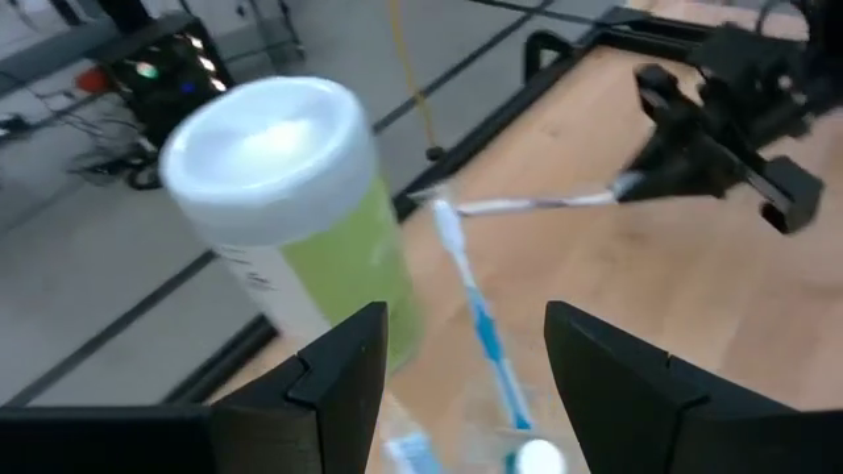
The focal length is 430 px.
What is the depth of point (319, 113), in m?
0.218
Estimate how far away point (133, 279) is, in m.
1.634
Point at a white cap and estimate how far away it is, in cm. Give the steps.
Pixel: (270, 158)
Edges: (177, 200), (367, 123)
Size in pixels = √((367 - 177)² + (200 - 123)²) = 205 px
Actual size ≈ 9.7 cm
Depth = focal length · actual size / size in pixels = 430 · 9.7 / 205 = 20.3 cm
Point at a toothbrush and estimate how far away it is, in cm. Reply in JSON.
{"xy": [445, 217], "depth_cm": 25.1}
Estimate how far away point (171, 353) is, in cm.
139.9
